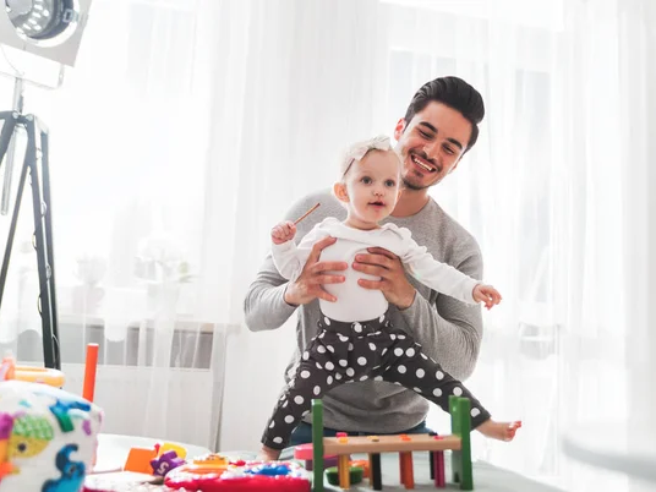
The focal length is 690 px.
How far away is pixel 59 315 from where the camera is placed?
186cm

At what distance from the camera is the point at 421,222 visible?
1.49 m

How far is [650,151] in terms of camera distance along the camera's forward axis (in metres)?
2.36

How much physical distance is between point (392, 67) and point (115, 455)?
149 centimetres

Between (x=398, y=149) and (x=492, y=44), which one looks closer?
(x=398, y=149)

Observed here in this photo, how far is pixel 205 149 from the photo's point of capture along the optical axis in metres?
2.00

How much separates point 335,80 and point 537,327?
1015mm

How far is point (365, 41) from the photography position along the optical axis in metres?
2.13

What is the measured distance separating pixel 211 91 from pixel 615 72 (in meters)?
1.39

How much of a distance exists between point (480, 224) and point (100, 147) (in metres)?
1.16

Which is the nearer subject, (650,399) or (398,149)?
(398,149)

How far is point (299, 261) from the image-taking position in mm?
1200

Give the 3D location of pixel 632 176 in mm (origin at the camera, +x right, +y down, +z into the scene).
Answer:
(1034, -235, 2349)

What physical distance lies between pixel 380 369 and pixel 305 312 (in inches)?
11.2

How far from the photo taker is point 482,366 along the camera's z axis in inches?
83.7

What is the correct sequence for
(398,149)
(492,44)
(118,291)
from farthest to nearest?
(492,44) → (118,291) → (398,149)

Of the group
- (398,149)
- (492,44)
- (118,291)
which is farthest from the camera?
(492,44)

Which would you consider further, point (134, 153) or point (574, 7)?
point (574, 7)

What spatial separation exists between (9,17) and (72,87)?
50cm

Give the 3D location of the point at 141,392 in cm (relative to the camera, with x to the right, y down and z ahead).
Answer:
(-51, 40, 189)

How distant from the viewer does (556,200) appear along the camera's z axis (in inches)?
89.4

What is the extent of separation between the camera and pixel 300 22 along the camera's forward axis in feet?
6.83

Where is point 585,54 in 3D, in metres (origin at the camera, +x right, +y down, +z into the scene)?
(0.86, -0.64, 2.31)
